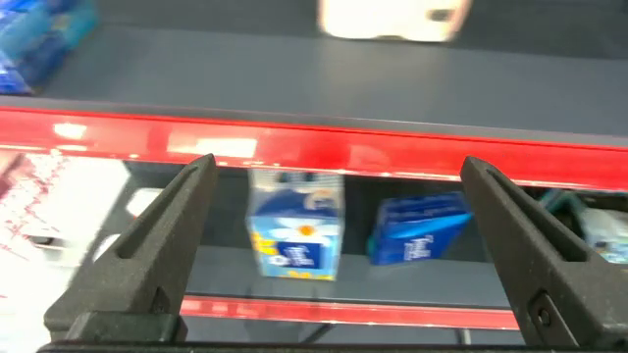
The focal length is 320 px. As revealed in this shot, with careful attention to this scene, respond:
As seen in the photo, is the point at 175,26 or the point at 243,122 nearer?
the point at 243,122

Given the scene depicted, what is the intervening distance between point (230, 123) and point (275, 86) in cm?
6.1

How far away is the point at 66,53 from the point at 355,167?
304 mm

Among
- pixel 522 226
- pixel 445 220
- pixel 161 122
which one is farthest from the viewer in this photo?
pixel 445 220

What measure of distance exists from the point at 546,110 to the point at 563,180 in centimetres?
6.6

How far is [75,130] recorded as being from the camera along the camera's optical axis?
263 mm

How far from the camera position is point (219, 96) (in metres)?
0.284

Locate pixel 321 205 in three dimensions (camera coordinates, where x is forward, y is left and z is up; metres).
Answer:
(0.474, -0.009, -0.045)

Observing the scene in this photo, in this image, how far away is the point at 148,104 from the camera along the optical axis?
27.1 centimetres

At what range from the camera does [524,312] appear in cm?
8.9

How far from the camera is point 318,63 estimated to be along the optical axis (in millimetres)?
328

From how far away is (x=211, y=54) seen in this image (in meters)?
0.332

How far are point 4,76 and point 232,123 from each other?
183mm

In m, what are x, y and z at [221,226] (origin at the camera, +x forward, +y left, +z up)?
(0.680, 0.199, -0.111)

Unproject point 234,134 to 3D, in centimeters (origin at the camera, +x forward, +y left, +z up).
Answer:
(26.2, 6.6, 3.3)

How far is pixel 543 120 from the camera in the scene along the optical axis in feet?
0.922

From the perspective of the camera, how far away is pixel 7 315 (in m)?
1.068

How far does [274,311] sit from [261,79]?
1.466 ft

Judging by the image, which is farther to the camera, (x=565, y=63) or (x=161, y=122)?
(x=565, y=63)

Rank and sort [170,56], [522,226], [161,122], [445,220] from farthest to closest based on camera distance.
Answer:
[445,220], [170,56], [161,122], [522,226]

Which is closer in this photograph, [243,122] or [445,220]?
[243,122]

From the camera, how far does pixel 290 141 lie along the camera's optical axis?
26.3 centimetres

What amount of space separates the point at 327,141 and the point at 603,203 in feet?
1.628
